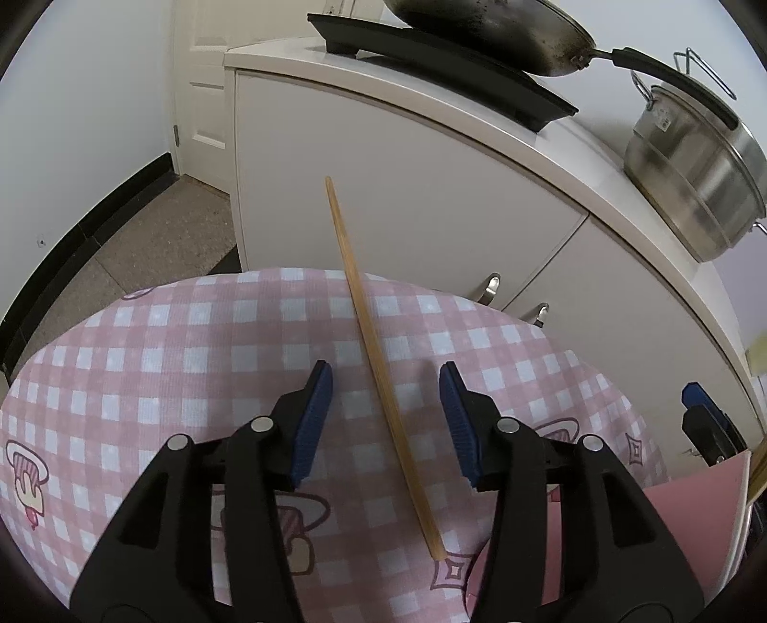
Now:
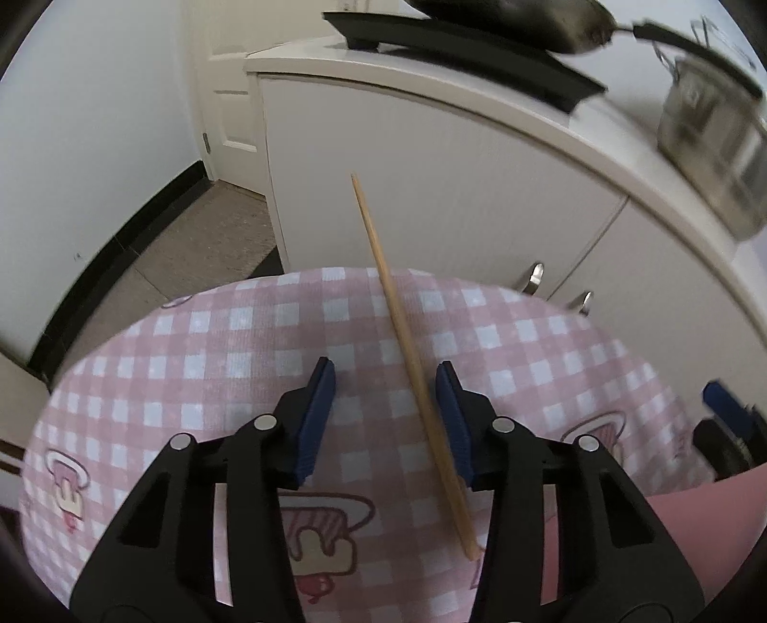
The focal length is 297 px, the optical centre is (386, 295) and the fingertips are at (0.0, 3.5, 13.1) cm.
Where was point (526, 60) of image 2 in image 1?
[501, 78]
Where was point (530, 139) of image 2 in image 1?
[496, 155]
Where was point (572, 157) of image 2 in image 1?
[536, 174]
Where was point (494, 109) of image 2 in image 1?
[465, 124]
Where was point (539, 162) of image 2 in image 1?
[503, 178]
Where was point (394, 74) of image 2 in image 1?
[370, 81]
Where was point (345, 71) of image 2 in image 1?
[322, 75]
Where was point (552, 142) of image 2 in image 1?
[517, 159]
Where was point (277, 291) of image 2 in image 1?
[237, 288]
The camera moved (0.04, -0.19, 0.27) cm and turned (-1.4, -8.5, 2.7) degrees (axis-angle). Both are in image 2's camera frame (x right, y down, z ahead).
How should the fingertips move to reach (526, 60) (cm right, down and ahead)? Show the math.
Same point in image 1: (501, 78)
Lens distortion: too large to triangulate
Depth ≈ 16.5 cm
Right of the camera ≈ 11.5 cm
Down from the camera ≈ -19.3 cm
From the fingertips = (right, down, depth) − fingertips = (11.5, -19.3, 16.5) − (0.0, 3.5, 13.1) = (11.5, -22.8, 3.4) cm
Is that point where the fingertips would close? no
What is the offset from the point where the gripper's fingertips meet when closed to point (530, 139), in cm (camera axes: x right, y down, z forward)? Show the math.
Same point in image 1: (496, 155)
Lens distortion: too large to triangulate
Depth ≈ 18.4 cm
Right of the camera ≈ 11.0 cm
Down from the camera ≈ -11.9 cm
From the fingertips = (right, down, depth) − fingertips = (11.0, -11.9, 18.4) − (0.0, 3.5, 13.1) = (11.0, -15.4, 5.3) cm
Is that point where the fingertips would close? no
